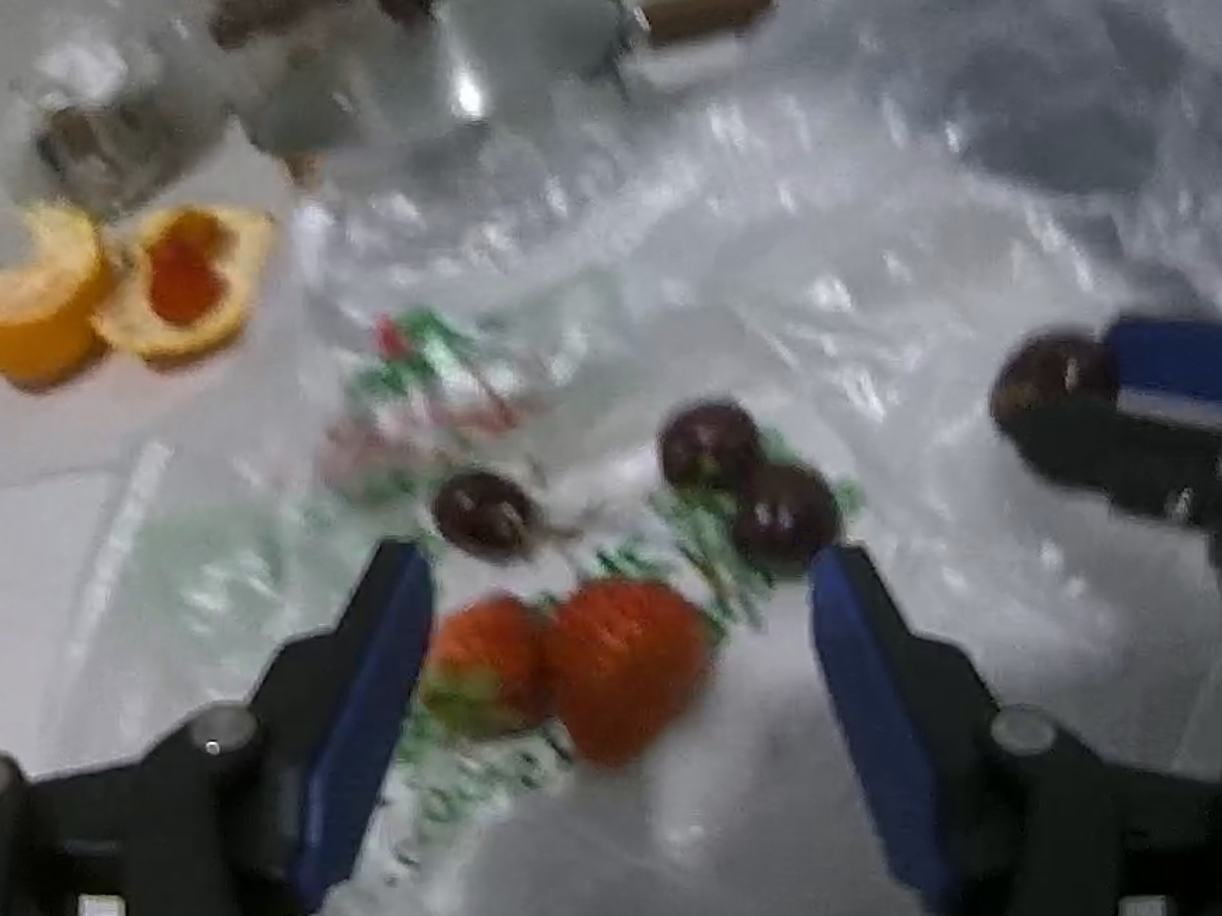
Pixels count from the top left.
Is a finger opening of 6.3 centimetres too small for the dark cherry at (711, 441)? Return JSON.
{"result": false}
To get to the dark cherry in this view, which way must the half-peeled orange at (25, 322) slide, left or right? Return JSON.
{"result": "right"}
